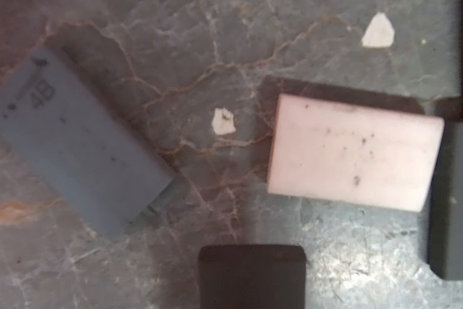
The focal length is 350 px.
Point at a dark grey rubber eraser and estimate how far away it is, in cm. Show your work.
Position in the image: (57, 124)
Edge pixels: (41, 176), (108, 111)
Apparent size = √((108 − 41)² + (176 − 111)²) = 93 px
Actual size ≈ 2.4 cm
Depth = focal length × actual size ÷ apparent size = 350 × 2.4 ÷ 93 = 9.0 cm
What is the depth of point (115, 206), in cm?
9.5
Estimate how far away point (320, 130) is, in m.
0.092
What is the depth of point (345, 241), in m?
0.111
